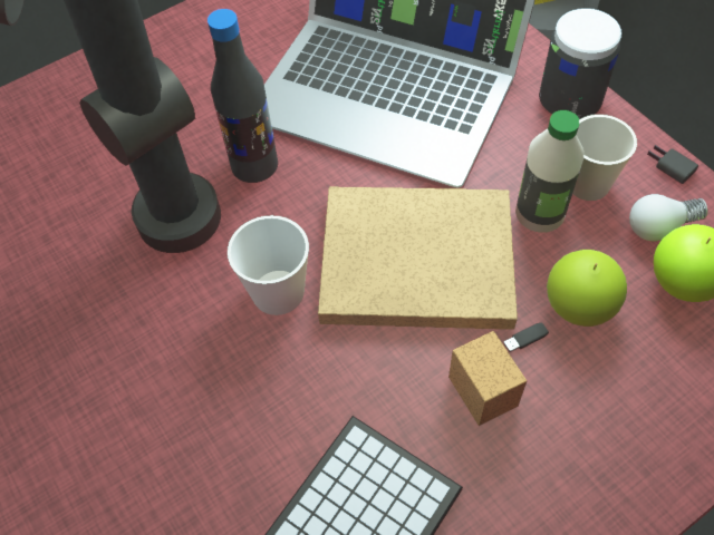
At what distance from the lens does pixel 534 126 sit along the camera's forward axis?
102.7 centimetres

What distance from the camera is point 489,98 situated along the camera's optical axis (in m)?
1.039

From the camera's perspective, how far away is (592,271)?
820 millimetres

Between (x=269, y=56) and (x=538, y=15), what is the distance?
122.2 cm

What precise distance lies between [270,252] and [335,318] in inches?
4.14

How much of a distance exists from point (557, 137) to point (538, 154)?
0.032 meters

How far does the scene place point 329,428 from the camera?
2.689 feet

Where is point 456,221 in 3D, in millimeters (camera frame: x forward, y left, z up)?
(922, -115, 53)

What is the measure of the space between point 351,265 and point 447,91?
30.1 cm

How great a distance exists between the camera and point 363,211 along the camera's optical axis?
0.934m

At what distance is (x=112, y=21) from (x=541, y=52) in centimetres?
63.4

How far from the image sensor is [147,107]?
0.769 meters

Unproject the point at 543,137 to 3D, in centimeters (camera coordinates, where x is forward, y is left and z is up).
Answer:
(84.3, -19.6, 13.7)

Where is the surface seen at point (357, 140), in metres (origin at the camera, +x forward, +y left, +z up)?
(1.009, -0.001, 0.159)

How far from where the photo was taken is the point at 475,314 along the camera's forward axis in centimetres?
85.6

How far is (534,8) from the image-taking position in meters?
2.125

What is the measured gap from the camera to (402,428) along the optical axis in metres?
0.817

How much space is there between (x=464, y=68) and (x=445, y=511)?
58.8cm
